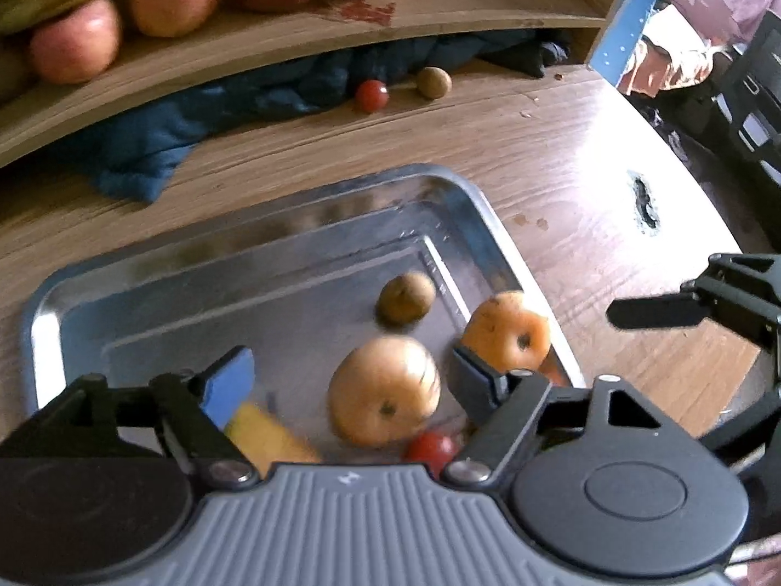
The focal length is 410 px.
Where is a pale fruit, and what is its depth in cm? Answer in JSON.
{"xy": [384, 392], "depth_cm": 16.5}
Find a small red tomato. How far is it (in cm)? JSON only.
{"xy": [372, 95], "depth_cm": 29.2}
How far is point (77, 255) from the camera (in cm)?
23.0
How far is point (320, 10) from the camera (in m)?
0.262
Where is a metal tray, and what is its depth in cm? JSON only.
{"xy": [286, 279], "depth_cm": 23.2}
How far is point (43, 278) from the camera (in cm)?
21.9
